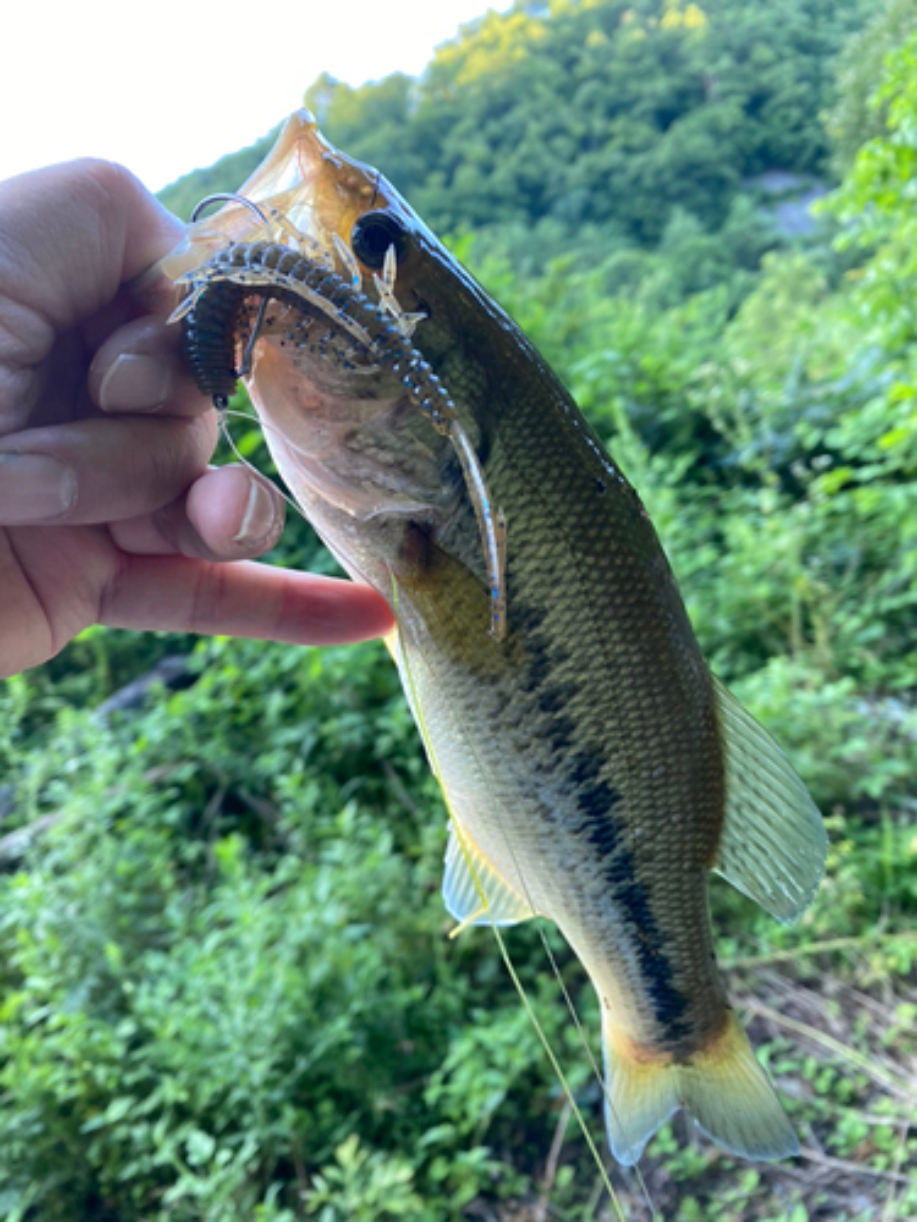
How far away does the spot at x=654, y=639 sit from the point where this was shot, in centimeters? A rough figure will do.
I'd say 23 centimeters.
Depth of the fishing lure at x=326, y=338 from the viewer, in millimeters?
The fishing lure at x=326, y=338 sits about 193 millimeters away.
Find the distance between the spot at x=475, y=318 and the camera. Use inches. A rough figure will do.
It's 9 inches away.
